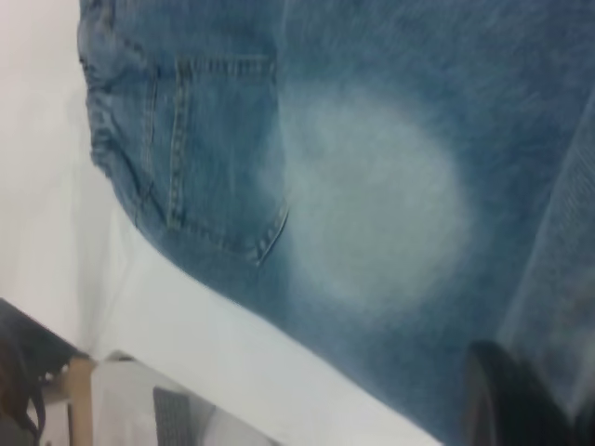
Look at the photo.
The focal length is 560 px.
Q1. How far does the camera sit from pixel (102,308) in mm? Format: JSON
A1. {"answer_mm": 501}

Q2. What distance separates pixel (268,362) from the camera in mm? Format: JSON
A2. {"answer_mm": 341}

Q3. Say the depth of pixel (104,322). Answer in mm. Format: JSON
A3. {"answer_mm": 500}

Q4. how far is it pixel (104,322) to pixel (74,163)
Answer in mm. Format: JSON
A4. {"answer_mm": 150}

